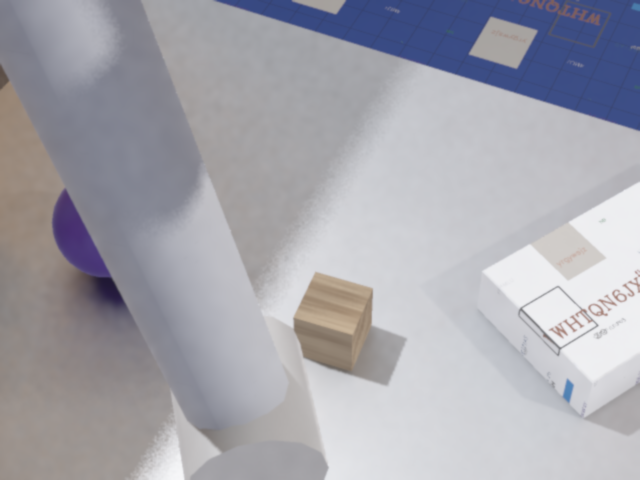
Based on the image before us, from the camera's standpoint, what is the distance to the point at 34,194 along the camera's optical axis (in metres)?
0.875

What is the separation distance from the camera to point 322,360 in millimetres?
785

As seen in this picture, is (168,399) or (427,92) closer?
(168,399)

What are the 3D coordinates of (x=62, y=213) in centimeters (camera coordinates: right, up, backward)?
(-15.3, 1.6, -79.1)

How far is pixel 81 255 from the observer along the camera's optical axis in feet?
2.592

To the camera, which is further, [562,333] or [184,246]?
[562,333]

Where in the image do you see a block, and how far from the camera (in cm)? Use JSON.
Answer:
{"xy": [333, 320], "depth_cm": 76.2}

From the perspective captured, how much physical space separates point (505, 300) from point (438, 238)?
3.44 inches

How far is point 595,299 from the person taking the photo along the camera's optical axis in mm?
769

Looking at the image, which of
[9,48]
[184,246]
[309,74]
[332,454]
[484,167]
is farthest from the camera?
[309,74]

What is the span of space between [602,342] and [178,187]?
15.37 inches

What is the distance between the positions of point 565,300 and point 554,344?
0.105ft

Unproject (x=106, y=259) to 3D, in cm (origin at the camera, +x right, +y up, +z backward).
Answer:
(-7.3, -0.7, -45.4)

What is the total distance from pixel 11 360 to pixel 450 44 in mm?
1468

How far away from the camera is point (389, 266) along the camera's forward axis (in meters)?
0.834

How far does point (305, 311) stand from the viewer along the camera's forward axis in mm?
766

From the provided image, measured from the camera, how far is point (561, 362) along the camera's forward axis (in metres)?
0.752

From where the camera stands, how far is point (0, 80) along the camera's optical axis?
1011 millimetres
